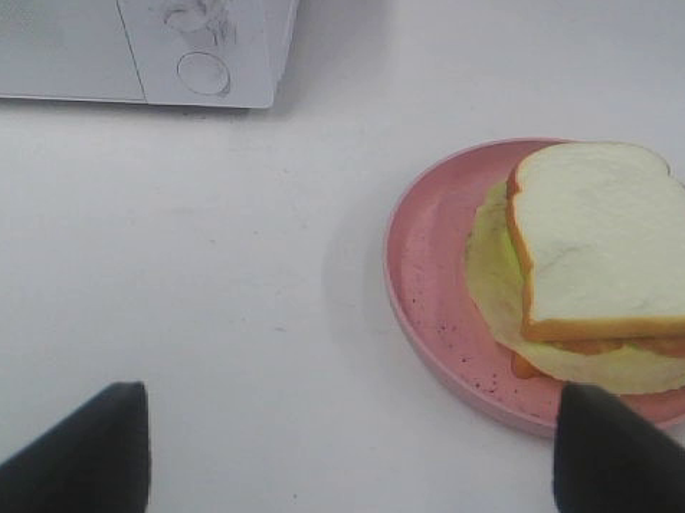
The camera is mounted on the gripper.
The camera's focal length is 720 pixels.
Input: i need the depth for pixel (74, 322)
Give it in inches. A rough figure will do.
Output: 17 in
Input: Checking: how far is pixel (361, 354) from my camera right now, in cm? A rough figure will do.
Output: 41 cm
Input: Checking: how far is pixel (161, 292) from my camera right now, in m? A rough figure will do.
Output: 0.44 m
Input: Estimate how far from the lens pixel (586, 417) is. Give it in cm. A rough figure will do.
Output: 11 cm
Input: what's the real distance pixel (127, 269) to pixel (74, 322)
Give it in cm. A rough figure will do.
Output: 5 cm
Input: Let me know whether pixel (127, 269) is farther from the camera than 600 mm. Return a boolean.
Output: False
